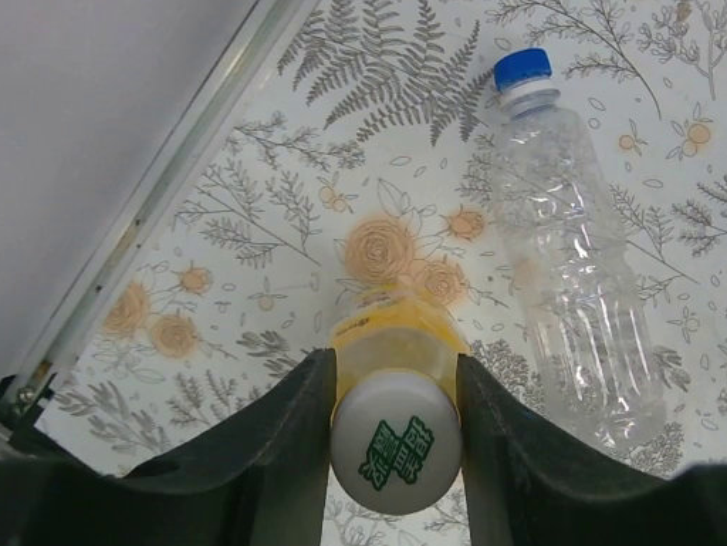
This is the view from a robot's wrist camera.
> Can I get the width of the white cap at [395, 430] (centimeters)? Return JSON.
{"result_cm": 2.8}
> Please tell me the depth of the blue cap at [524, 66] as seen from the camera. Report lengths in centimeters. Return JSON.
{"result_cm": 28.9}
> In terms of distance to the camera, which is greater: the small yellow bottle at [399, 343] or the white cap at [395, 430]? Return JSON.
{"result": "small yellow bottle"}
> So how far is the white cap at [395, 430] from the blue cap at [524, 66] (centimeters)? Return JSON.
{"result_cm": 23.5}
